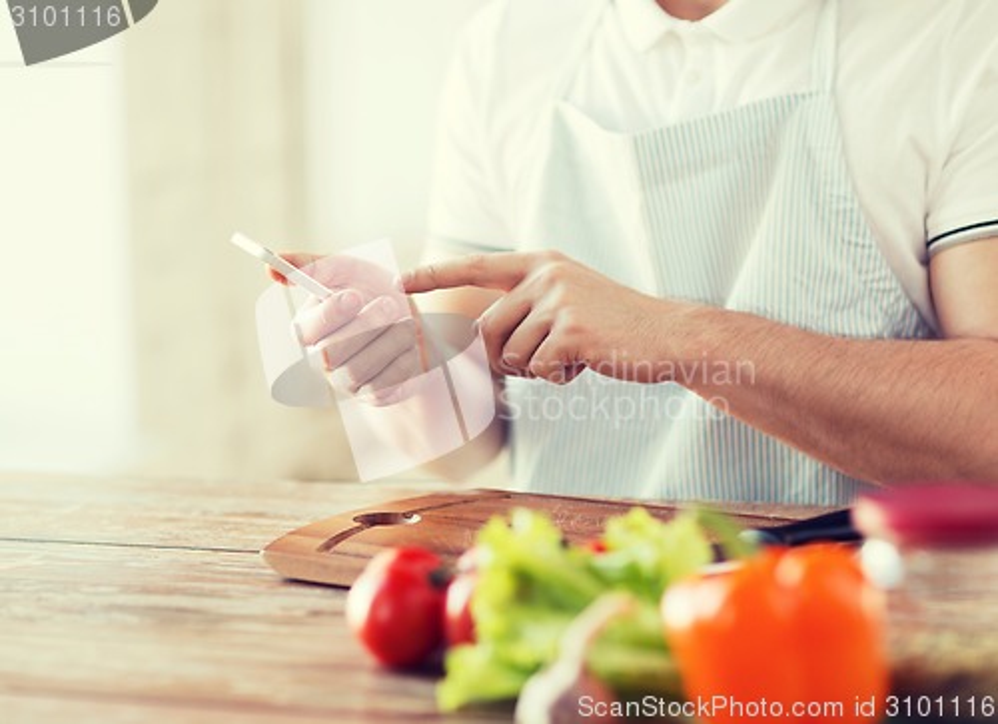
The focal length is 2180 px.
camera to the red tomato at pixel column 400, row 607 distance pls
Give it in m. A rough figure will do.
1.1 m
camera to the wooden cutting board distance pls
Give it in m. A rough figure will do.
1.4 m
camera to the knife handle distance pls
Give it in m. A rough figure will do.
1.3 m
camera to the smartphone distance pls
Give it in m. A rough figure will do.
1.5 m
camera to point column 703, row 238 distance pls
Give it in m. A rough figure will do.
1.7 m
